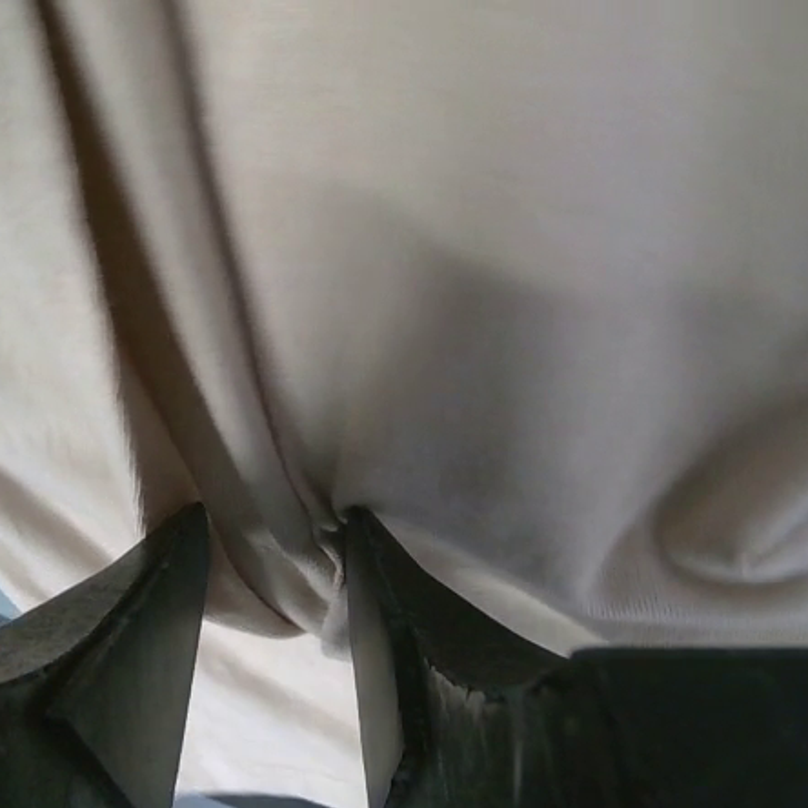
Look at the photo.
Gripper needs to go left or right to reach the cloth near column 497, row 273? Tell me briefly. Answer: For the cloth near column 497, row 273, it's right.
